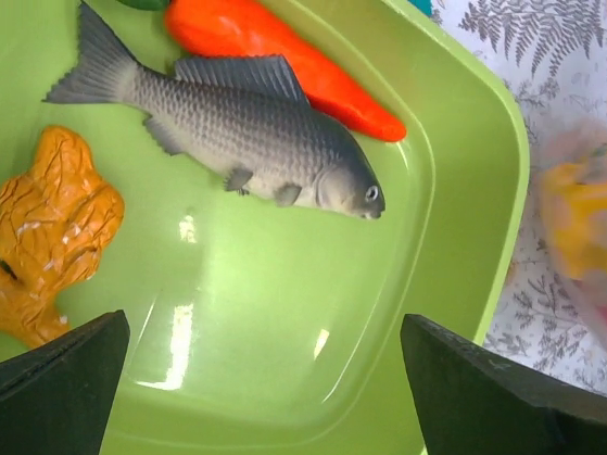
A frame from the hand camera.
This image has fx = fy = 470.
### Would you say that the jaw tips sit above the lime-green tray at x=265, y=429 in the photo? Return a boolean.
True

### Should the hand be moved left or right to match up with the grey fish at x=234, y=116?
Left

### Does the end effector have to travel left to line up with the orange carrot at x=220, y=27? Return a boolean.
True

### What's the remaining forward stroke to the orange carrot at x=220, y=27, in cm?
17.7 cm

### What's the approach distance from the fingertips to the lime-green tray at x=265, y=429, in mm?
36 mm

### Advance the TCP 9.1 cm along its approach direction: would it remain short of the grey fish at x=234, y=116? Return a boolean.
True

